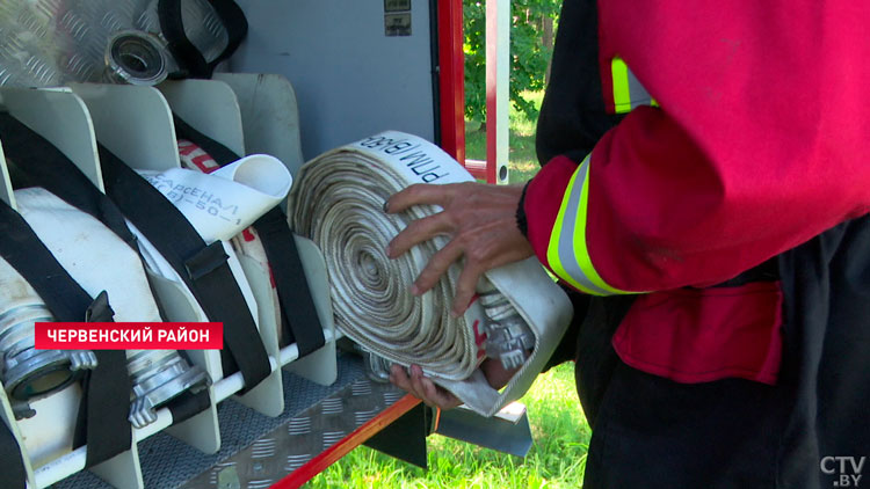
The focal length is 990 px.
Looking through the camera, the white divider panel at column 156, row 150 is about 116.7 cm away.
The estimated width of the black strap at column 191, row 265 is 5.4 cm.
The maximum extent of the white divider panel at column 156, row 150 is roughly 44.0 cm.
